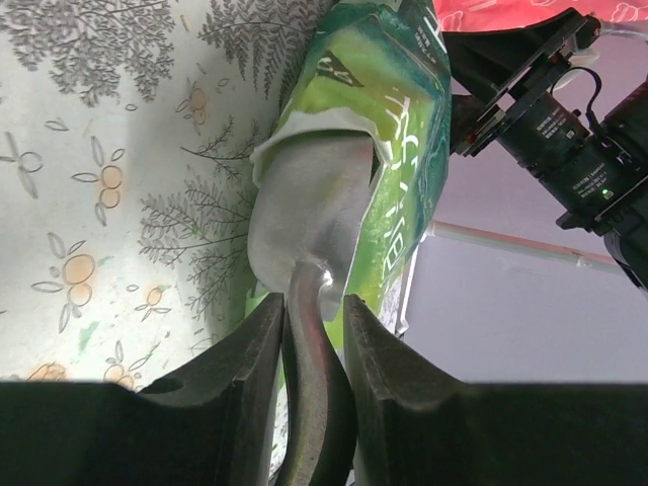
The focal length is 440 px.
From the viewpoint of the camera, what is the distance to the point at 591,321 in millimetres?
670

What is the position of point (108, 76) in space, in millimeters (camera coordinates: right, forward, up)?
(-79, 157, 61)

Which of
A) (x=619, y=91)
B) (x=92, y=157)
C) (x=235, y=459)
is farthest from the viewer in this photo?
(x=619, y=91)

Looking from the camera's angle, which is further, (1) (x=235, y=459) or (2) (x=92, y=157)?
(2) (x=92, y=157)

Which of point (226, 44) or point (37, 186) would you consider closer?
point (37, 186)

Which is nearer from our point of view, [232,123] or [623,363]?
[232,123]

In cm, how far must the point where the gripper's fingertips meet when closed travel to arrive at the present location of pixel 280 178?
5.0

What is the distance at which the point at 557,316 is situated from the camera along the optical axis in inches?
27.16

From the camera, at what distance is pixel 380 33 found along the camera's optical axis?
0.783ft

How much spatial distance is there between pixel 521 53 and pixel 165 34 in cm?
28.1

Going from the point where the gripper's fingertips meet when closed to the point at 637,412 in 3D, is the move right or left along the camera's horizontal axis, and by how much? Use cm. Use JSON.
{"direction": "right", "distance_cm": 2.7}

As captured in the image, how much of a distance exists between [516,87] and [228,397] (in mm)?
368

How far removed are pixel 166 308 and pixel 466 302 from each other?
0.630 metres

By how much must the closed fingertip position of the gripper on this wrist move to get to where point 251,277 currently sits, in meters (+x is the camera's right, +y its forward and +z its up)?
(-0.042, 0.124, -0.002)

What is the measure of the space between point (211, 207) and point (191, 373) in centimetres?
15.3

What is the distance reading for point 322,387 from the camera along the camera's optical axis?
0.345ft

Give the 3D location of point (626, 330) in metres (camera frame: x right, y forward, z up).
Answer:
(0.456, 0.651, -0.132)

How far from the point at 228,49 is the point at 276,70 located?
49mm

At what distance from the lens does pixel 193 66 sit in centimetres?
19.7

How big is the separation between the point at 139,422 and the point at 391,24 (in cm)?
25.9

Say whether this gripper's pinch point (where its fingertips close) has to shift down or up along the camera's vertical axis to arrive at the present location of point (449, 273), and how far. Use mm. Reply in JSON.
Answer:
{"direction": "down", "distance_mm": 33}

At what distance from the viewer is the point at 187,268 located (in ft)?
0.706

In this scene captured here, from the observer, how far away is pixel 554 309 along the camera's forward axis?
27.19 inches

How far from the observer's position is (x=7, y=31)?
0.409ft

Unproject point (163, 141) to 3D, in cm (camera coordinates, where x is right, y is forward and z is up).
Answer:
(-6.9, 18.7, 4.4)

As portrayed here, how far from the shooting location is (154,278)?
0.638 feet

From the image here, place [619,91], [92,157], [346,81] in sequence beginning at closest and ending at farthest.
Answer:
1. [92,157]
2. [346,81]
3. [619,91]
